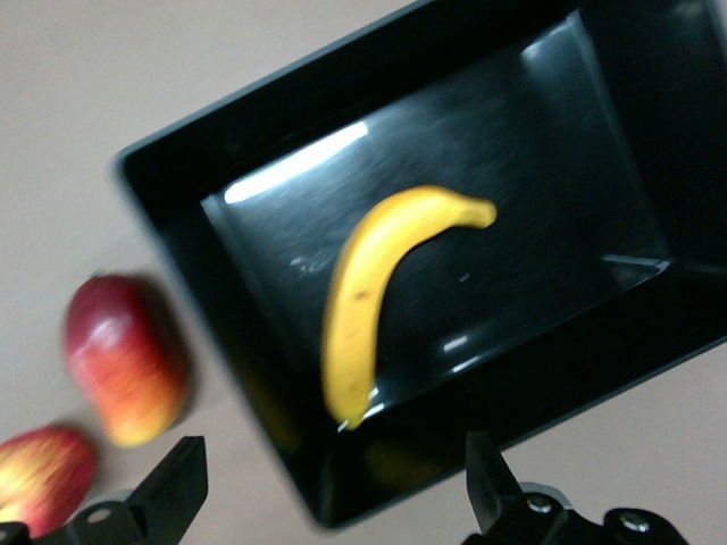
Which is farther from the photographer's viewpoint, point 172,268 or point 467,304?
point 467,304

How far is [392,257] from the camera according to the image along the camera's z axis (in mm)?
297

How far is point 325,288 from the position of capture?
0.33 meters

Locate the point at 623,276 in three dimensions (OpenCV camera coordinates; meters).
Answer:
(0.201, -0.001, 0.343)

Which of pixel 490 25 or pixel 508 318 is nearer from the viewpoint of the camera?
pixel 490 25

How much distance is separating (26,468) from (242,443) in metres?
0.14

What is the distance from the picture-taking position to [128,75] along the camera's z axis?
0.31 metres

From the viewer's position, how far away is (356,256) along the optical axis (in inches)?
11.58

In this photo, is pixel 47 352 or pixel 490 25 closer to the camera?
pixel 490 25

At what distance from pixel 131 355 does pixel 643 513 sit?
283mm

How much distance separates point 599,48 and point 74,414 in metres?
0.48

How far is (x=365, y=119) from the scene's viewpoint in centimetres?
31.8

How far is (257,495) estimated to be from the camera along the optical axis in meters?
0.36

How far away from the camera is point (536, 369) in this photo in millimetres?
307

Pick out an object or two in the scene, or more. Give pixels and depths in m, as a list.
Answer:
- glossy box (545, 148): 0.327 m
- banana (374, 298): 0.299 m

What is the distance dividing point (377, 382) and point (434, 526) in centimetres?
13.8

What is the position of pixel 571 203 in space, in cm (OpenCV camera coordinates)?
(15.6, -5.6, 33.3)

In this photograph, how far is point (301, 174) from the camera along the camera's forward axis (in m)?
0.32
